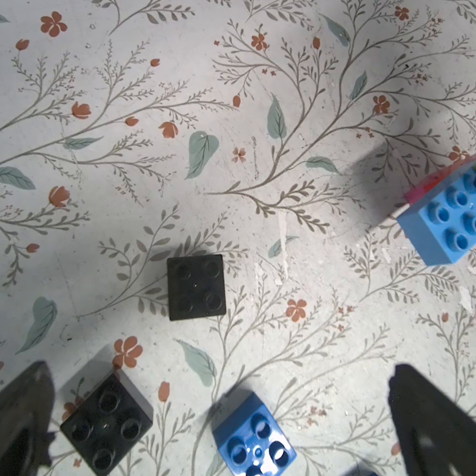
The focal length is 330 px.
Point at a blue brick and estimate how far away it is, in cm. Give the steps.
Location: (258, 454)
Opposite edges: (225, 462), (278, 427)
Span in pixels = sqrt((278 - 225)^2 + (462 - 427)^2) = 64 px
True span: about 3.1 cm
Distance from the camera = focal length * true span / span in pixels = 330 * 3.1 / 64 = 16.0 cm
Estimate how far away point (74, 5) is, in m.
0.22
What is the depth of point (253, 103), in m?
0.24
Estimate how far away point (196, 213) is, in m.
0.21
